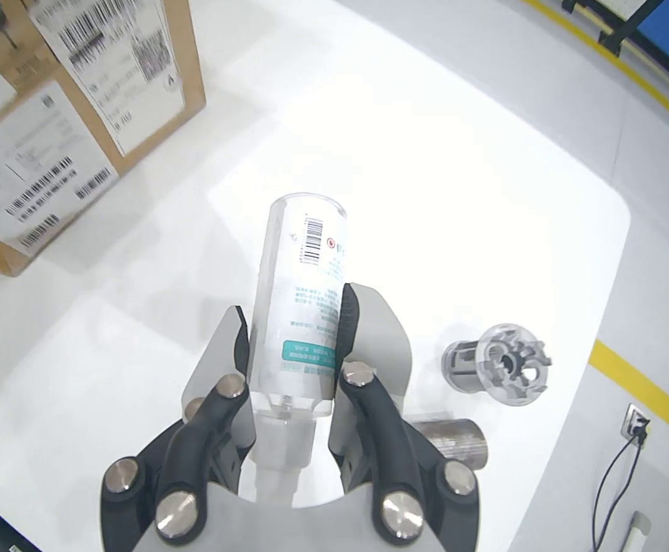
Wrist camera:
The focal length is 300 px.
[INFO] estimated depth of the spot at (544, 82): 145.8 cm
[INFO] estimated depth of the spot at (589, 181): 35.9 cm
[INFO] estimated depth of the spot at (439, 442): 20.9 cm
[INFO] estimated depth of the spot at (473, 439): 21.5 cm
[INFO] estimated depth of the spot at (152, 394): 20.6 cm
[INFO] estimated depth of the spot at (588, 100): 149.9 cm
